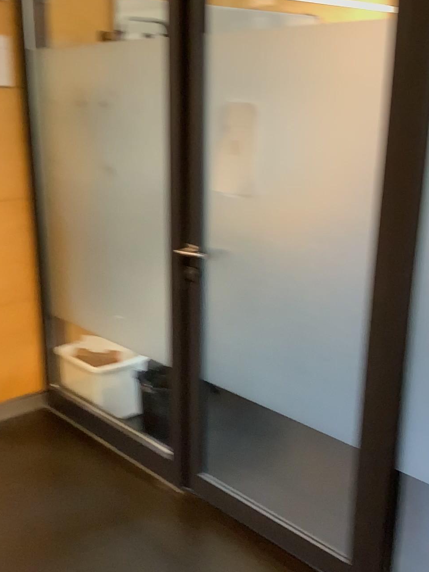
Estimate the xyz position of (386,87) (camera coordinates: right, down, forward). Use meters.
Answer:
(0.43, -0.50, 1.82)

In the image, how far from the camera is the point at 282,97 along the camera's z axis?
2192 mm

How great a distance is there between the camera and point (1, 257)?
3.40 meters

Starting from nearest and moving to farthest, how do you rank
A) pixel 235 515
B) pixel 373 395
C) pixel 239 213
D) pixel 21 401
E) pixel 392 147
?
1. pixel 392 147
2. pixel 373 395
3. pixel 239 213
4. pixel 235 515
5. pixel 21 401

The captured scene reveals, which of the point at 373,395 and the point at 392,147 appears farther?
the point at 373,395

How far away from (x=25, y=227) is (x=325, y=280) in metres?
1.73

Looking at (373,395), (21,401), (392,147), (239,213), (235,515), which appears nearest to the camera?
(392,147)

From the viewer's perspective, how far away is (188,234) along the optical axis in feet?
8.20

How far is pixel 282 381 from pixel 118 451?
1.11m

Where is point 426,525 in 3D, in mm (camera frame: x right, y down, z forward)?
(750, 847, 2486)

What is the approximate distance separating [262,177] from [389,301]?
0.61 meters

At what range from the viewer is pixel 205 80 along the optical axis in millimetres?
2474

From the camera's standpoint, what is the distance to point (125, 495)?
286cm

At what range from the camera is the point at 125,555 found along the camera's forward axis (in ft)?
8.11

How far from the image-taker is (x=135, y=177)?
115 inches

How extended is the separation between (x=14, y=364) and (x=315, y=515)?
1.69 m

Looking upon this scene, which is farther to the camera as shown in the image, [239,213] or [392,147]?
[239,213]

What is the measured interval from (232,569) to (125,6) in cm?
255

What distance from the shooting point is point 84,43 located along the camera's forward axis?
3340 mm

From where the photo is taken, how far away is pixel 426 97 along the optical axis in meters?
1.87

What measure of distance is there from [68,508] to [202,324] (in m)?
0.90

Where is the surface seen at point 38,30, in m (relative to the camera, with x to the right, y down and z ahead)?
(-0.79, -1.14, 3.26)

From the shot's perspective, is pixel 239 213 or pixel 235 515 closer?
pixel 239 213
